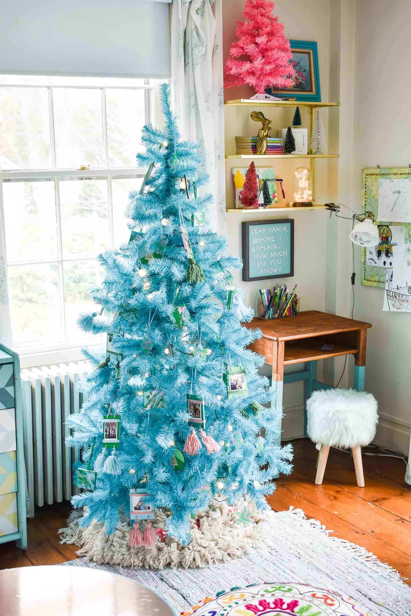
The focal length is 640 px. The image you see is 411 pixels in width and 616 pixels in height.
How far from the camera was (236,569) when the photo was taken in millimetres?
2521

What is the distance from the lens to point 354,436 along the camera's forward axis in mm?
3135

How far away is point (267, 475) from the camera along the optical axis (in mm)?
2877

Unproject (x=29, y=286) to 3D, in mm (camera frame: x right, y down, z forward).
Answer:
(-856, -107, 3119)

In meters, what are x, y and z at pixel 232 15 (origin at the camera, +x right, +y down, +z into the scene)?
(0.14, -1.52, 3.33)

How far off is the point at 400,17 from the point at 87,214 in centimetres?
196

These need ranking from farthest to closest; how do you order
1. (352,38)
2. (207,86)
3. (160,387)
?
(352,38), (207,86), (160,387)

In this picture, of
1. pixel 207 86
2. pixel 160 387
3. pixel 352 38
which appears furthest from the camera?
pixel 352 38

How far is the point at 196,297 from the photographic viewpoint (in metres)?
2.56

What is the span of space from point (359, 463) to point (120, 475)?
131 centimetres

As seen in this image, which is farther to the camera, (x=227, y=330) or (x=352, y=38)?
(x=352, y=38)

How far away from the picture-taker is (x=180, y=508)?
256cm

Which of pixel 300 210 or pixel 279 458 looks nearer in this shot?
pixel 279 458

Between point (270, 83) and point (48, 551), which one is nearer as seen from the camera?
point (48, 551)

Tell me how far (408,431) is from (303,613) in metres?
1.67

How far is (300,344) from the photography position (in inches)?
140

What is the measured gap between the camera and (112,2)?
2916mm

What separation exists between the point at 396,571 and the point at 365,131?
238 cm

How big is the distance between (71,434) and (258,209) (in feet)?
4.84

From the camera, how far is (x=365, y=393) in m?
3.35

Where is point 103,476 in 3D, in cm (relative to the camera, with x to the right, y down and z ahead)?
(-42, 69, 262)

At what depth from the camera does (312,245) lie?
387 centimetres

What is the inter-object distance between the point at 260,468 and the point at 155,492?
43.6 inches
